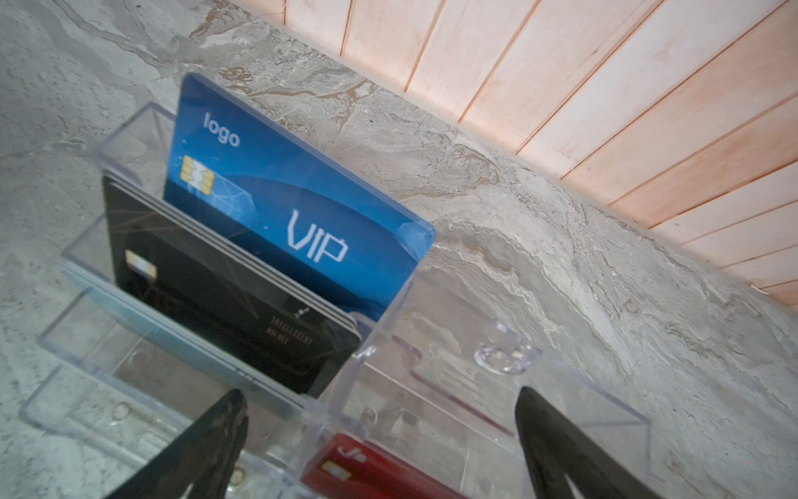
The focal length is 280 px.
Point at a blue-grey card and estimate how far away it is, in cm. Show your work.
Location: (250, 181)
Edges: (174, 132), (405, 281)
Apparent span = sqrt((405 - 174)^2 + (281 - 132)^2) = 275 px
Physical span: about 8.4 cm
Distance from the camera = focal length * physical span / apparent span = 280 * 8.4 / 275 = 8.6 cm
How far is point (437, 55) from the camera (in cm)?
27.6
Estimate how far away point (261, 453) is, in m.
0.142
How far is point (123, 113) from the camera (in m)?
0.186
